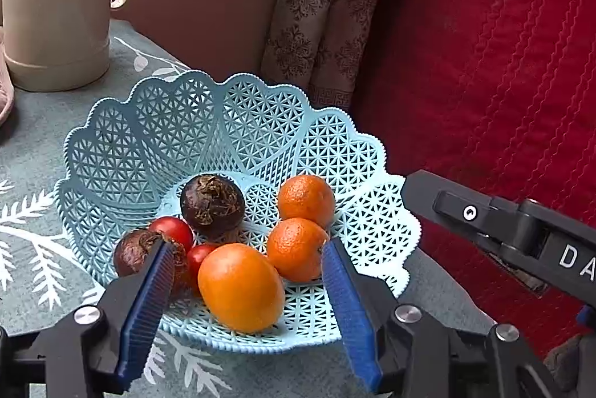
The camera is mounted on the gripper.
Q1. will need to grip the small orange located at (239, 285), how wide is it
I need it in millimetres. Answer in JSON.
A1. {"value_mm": 35}

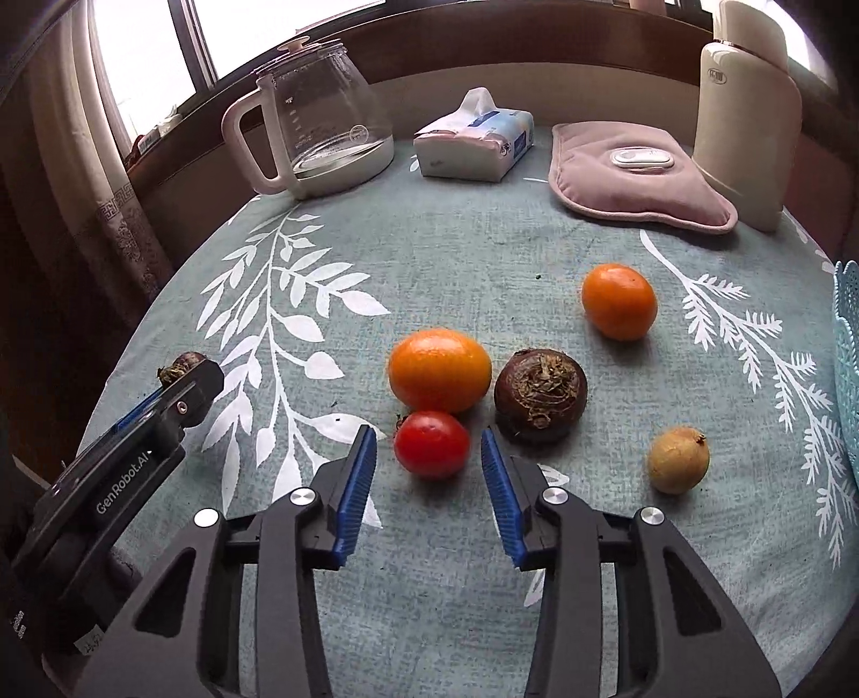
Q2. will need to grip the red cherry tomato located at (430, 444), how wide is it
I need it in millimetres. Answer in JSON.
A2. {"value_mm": 29}

